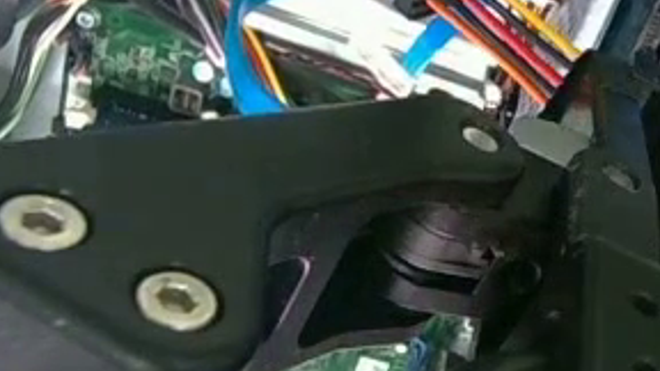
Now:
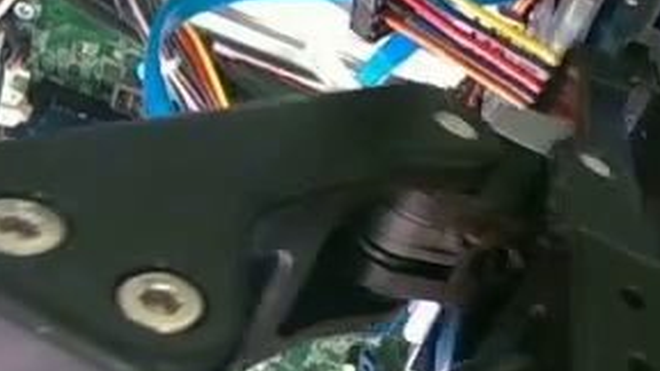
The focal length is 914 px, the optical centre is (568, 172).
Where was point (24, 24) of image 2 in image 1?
[85, 32]
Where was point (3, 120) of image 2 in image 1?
[71, 123]
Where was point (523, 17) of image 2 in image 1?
out of view
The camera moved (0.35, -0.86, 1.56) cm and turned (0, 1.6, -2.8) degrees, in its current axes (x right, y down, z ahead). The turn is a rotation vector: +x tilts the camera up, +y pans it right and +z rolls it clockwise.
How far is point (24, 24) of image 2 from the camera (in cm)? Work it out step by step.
Same point in image 1: (85, 32)
Lens distortion: too large to triangulate
Estimated depth ≈ 30.1 cm
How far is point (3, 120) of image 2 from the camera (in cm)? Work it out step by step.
Same point in image 1: (71, 123)
Lens distortion: too large to triangulate
Estimated depth ≈ 29.6 cm
